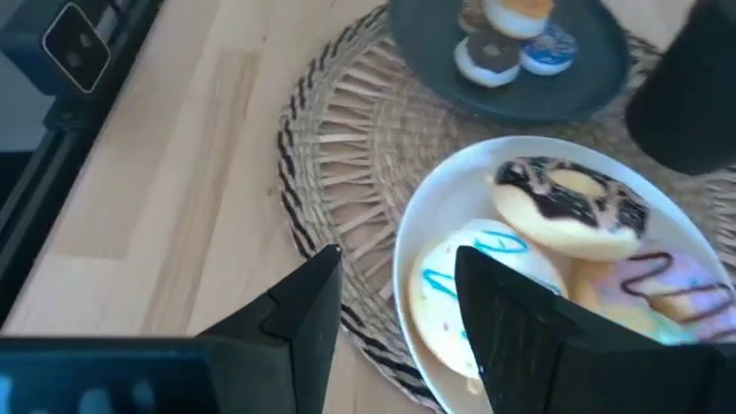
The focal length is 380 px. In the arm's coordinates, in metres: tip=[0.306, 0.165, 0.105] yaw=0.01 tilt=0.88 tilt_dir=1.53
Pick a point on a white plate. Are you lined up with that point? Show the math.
White plate: pixel (443, 213)
Spot straight below the gripper: (374, 339)
Offset right in the picture ≈ 0.042 m
Offset up in the picture ≈ 0.074 m
Picture right, in the arm's axes = (cos(yaw), sin(yaw)) = (cos(0.01), sin(0.01)) = (1.000, 0.010)
Picture up, in the arm's axes = (-sin(yaw), cos(yaw)) = (-0.010, 1.000)
Move = offset right × picture right + offset up × picture up = 0.042 × (1.000, 0.010) + 0.074 × (-0.010, 1.000) = (0.041, 0.074) m
New position = tip + move = (0.306, 0.165) + (0.041, 0.074) = (0.347, 0.239) m
Distance to move = √(0.041² + 0.074²) = 0.085 m
Lined up (within 0.02 m)? 0.085 ≥ 0.02, so no
